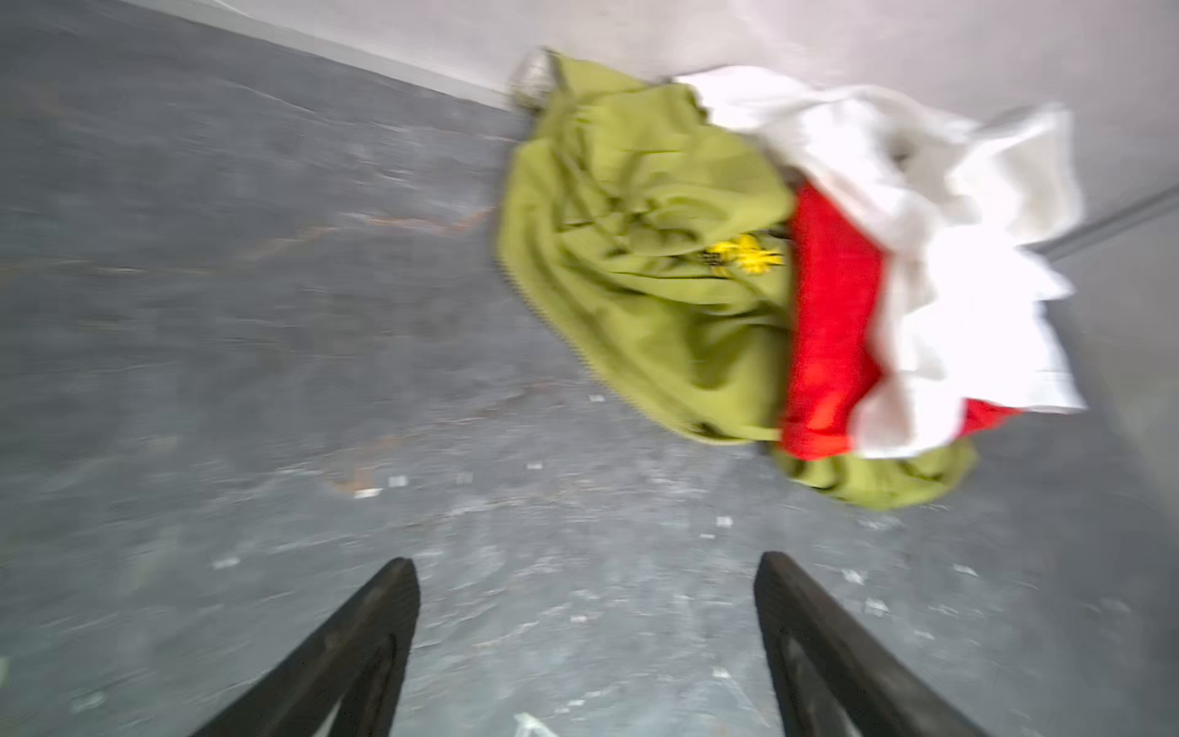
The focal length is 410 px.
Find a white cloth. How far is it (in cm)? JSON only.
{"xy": [955, 190], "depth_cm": 22.7}
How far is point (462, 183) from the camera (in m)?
0.291
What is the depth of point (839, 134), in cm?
26.6
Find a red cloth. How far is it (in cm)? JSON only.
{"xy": [841, 262], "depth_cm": 22.9}
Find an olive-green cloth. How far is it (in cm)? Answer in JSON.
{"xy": [632, 185], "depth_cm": 25.4}
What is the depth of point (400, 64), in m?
0.319
